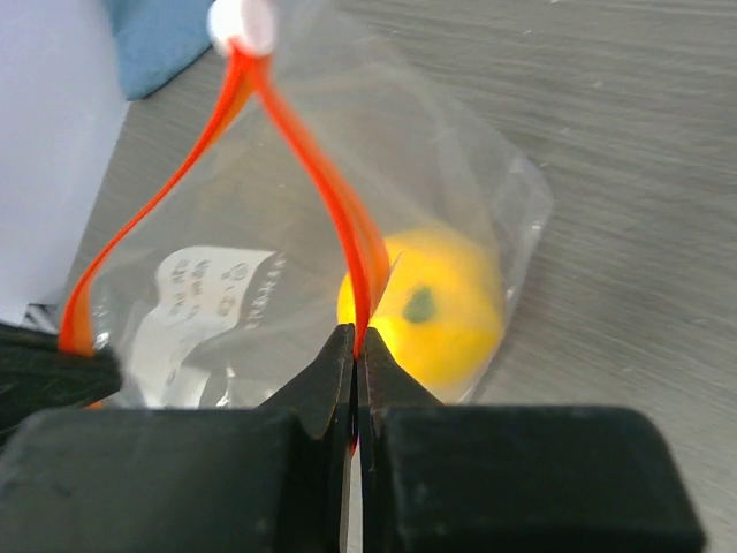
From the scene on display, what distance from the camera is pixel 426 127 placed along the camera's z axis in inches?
14.29

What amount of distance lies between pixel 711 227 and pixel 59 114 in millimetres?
682

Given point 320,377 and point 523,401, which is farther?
point 523,401

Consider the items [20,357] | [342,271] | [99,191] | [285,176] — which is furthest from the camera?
[99,191]

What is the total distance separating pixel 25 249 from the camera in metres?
0.594

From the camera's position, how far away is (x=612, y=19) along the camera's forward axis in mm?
306

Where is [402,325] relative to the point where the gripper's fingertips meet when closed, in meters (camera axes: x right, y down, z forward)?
(0.027, 0.009, 0.126)

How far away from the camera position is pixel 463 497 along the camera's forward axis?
31 mm

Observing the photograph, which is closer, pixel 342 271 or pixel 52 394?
pixel 52 394

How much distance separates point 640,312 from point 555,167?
112 mm

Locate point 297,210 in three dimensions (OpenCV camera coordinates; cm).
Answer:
(-5.9, -6.5, 41.4)

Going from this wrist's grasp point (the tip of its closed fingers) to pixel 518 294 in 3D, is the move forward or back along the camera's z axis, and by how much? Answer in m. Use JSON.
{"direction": "forward", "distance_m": 0.167}

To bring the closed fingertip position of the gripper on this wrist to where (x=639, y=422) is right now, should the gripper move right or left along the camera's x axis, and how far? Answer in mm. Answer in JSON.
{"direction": "right", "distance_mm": 24}

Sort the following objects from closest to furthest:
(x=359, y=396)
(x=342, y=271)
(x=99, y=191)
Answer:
(x=359, y=396) → (x=342, y=271) → (x=99, y=191)

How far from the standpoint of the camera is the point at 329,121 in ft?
1.323

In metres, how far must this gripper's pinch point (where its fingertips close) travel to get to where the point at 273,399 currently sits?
0.065

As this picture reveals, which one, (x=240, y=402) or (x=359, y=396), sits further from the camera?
(x=240, y=402)

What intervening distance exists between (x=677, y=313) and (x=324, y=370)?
261mm

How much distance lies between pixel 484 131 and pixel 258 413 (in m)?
0.344

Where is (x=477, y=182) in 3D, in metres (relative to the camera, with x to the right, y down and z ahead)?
(0.086, -0.074, 0.338)

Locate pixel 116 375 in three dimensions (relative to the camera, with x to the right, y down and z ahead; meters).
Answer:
(-0.102, 0.039, 0.187)

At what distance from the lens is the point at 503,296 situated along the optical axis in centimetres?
31.8

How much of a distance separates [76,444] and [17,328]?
171mm

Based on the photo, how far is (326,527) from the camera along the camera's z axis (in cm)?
6.8

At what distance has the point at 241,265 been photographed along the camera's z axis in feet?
1.434

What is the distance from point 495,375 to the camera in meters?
0.319

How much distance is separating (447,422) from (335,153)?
0.386 metres
